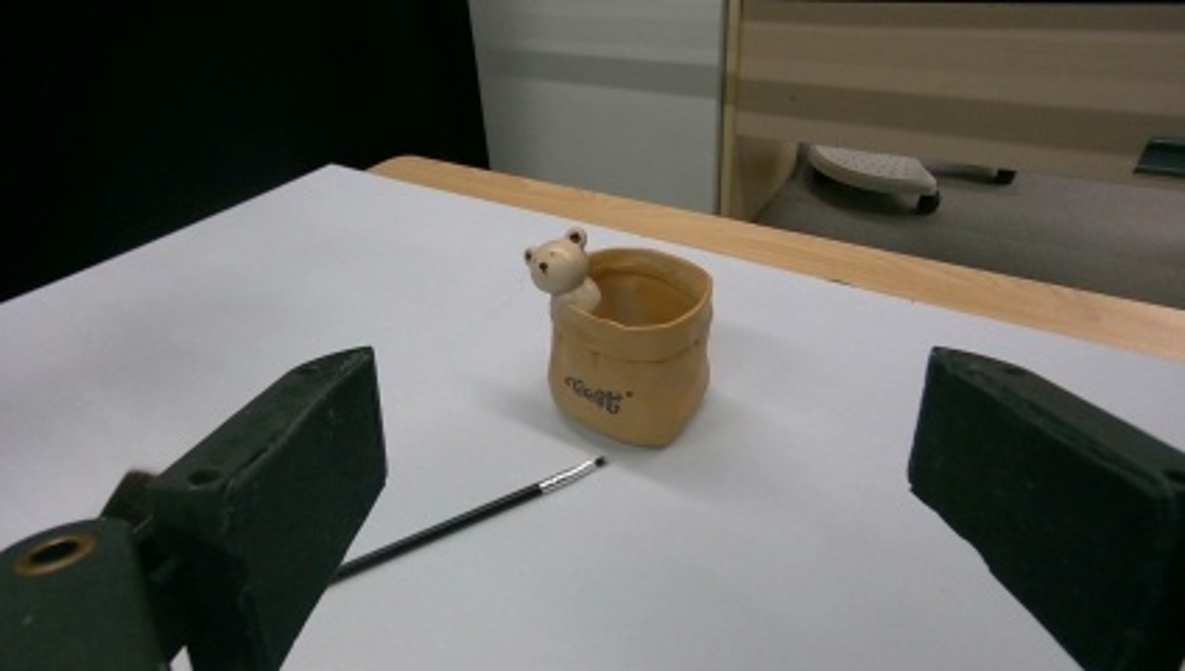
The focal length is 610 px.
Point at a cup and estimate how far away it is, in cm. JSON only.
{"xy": [635, 353], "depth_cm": 26.9}
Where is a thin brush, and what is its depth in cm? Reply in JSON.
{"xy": [465, 521], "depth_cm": 27.6}
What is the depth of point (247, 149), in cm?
127.1
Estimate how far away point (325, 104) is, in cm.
138.7
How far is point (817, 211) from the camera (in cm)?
185.2
